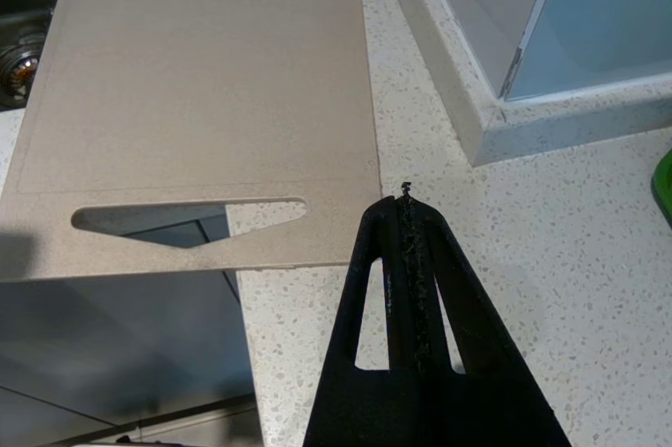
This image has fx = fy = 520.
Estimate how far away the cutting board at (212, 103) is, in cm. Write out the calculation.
Actual size: about 25.4 cm
Opposite edges: (26, 113), (370, 96)
Size in the image = sqrt((370 - 26)^2 + (113 - 96)^2) = 344 px
Depth = focal length * actual size / size in the image = 520 * 25.4 / 344 = 38.4 cm
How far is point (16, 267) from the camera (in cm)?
32.3
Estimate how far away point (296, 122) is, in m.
0.376
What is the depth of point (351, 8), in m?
0.432
